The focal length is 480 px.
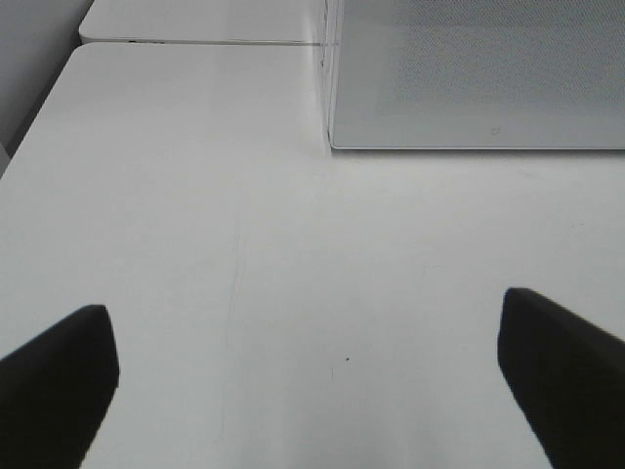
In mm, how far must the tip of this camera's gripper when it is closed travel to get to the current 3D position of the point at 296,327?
217

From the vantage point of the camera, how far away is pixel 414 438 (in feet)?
0.932

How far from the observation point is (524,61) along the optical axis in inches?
15.19

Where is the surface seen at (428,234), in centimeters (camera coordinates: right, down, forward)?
(9.5, 1.8, 39.1)

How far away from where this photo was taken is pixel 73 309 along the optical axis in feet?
1.127

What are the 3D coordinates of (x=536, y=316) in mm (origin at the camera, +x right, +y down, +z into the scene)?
(48, 22, 104)

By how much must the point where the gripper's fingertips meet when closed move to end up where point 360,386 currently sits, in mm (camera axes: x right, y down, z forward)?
(31, 77, 184)

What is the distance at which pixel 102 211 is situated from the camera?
409mm

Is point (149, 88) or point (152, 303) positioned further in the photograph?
point (149, 88)

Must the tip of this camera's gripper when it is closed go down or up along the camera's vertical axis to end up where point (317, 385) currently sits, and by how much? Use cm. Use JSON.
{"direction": "down", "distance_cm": 7.7}

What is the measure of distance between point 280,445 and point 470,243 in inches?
8.13

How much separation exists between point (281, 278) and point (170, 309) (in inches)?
3.22

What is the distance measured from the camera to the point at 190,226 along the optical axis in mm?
398

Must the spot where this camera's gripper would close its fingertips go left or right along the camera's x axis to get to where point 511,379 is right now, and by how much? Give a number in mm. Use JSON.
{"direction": "right", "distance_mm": 49}

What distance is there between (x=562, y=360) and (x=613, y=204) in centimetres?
37.6

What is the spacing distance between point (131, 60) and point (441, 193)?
400 millimetres

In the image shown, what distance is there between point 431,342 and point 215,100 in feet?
1.113

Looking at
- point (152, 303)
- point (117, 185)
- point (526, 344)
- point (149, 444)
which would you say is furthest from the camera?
point (117, 185)

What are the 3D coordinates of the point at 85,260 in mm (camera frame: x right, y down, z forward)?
(-173, 36, 373)

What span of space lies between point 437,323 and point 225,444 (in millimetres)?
158

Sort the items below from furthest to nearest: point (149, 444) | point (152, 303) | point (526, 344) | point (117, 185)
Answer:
point (117, 185) > point (152, 303) > point (149, 444) > point (526, 344)

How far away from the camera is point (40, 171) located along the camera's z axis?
439 millimetres

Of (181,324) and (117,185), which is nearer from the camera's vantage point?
(181,324)

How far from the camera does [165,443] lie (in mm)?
281

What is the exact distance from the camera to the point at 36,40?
1.848ft

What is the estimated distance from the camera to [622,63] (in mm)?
390

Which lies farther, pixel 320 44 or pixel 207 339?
pixel 320 44
